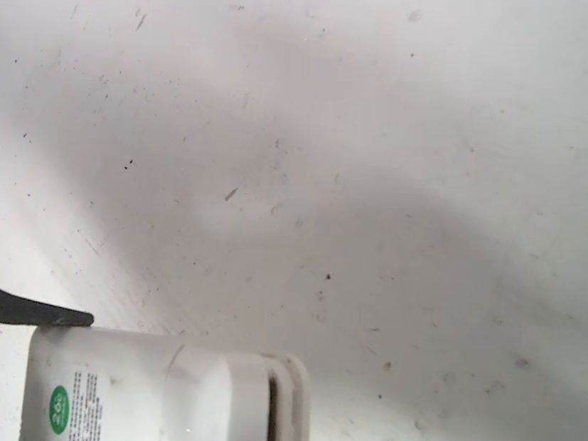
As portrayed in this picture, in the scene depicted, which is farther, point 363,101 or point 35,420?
point 363,101

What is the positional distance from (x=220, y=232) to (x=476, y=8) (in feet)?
0.45

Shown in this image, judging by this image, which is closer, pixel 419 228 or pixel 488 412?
pixel 488 412

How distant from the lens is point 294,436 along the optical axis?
101mm

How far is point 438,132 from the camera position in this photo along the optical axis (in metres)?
0.19

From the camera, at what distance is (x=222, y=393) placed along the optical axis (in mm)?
97

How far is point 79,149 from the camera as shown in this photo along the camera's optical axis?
1.030 feet

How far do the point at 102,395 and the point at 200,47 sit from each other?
0.20 m

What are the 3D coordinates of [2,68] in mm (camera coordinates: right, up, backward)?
(-274, 134, -417)

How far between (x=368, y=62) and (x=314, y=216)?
6.8 centimetres

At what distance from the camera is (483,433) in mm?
158

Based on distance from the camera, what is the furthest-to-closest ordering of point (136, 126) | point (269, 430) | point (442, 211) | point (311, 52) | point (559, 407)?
point (136, 126)
point (311, 52)
point (442, 211)
point (559, 407)
point (269, 430)

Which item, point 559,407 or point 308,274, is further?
point 308,274

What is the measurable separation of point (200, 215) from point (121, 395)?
0.399 feet

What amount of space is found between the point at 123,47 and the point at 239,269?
0.19 meters

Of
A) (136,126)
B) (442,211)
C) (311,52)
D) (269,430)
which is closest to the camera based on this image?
(269,430)

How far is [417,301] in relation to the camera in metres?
0.18

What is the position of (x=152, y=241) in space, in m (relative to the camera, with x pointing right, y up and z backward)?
(-0.078, -0.011, -0.253)

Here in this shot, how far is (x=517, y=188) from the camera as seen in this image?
175 mm

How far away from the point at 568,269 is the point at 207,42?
209 millimetres

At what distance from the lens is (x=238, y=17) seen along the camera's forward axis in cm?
27.0

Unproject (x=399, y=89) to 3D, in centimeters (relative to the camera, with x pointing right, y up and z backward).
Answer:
(4.1, 4.9, -20.8)

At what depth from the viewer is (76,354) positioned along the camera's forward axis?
150mm
